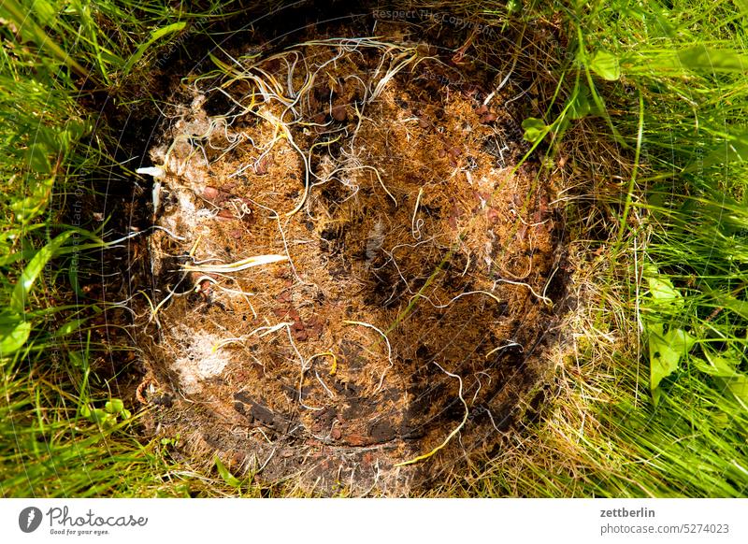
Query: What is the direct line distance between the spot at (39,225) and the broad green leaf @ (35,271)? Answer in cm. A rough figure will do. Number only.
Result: 3
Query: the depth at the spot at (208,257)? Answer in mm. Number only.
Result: 428
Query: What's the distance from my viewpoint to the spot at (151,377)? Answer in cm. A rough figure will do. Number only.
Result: 43
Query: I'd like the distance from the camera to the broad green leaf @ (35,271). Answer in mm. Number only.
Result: 378
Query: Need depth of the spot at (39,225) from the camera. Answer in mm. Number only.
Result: 376
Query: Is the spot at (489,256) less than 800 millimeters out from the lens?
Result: Yep
